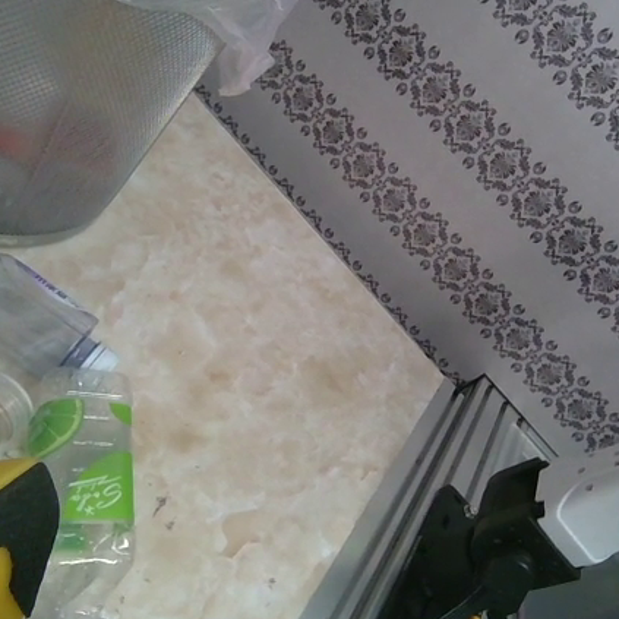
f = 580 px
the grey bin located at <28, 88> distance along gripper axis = 11 in.
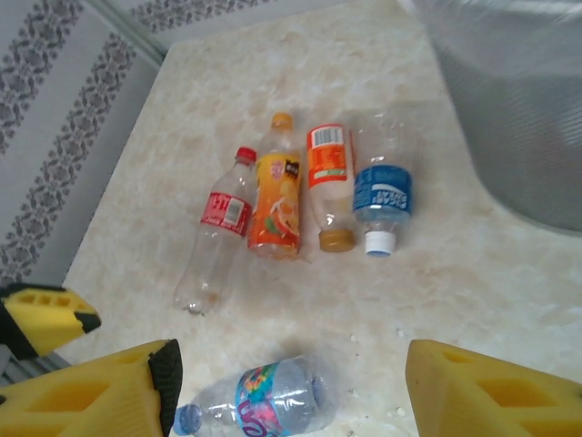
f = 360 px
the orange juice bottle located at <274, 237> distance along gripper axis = 12 in.
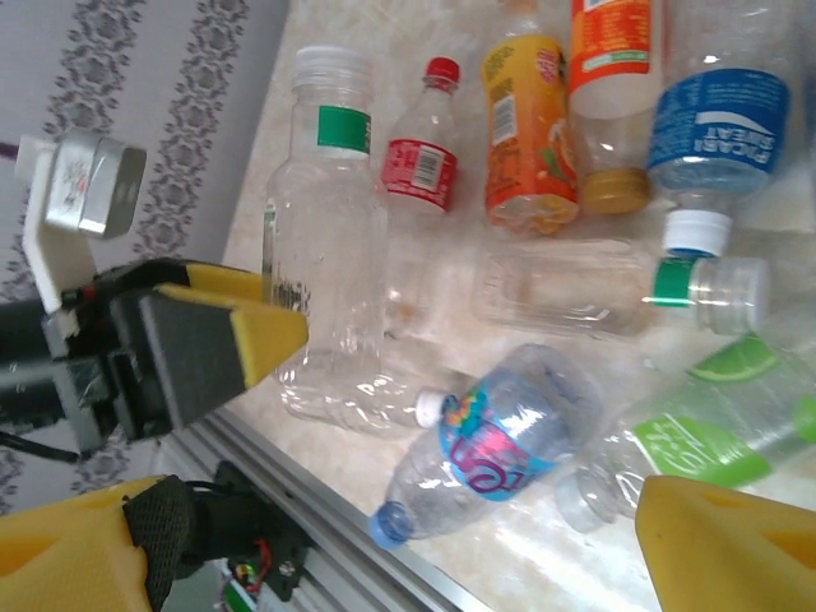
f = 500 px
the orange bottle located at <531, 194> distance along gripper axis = 10 in.
